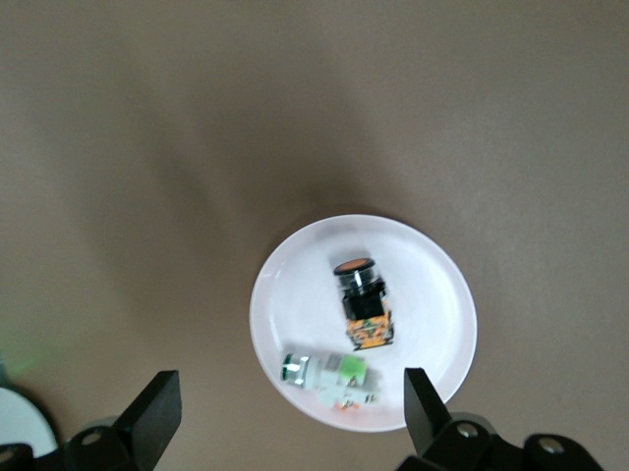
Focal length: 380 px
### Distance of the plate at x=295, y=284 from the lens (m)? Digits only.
0.330

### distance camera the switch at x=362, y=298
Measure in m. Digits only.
0.291

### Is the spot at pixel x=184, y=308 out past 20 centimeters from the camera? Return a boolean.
True

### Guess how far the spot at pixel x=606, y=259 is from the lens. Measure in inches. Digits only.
10.9

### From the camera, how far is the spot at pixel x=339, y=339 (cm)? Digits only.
32.9

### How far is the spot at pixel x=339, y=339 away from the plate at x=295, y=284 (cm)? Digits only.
6.1

